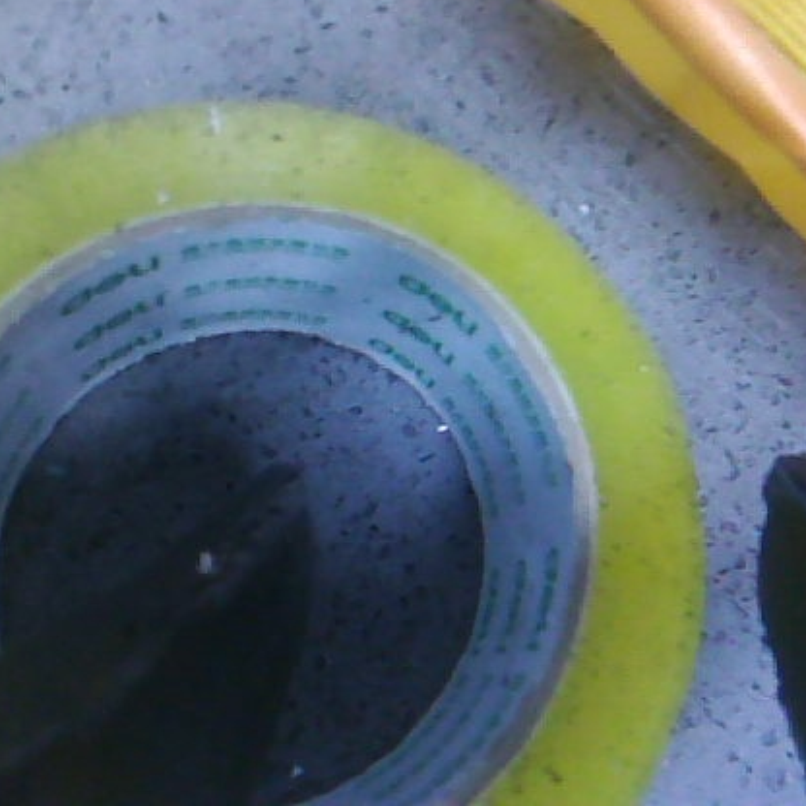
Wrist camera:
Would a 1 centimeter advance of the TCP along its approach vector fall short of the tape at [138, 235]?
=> Yes
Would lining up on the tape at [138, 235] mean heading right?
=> No
